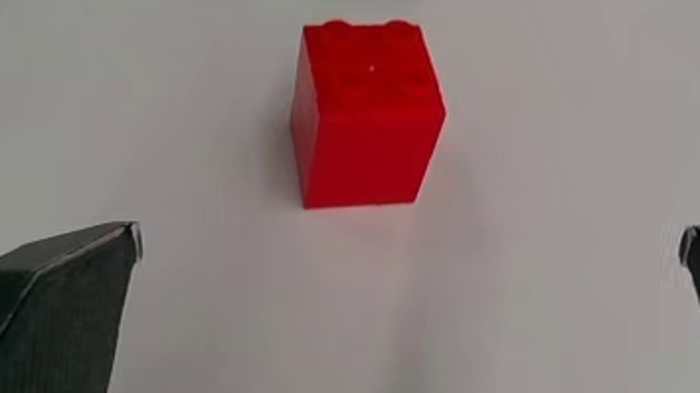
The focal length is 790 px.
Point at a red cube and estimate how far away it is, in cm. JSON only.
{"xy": [368, 109], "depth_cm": 18.5}
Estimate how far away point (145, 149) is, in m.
0.214
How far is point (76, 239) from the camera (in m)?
0.090
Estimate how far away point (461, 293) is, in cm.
20.6
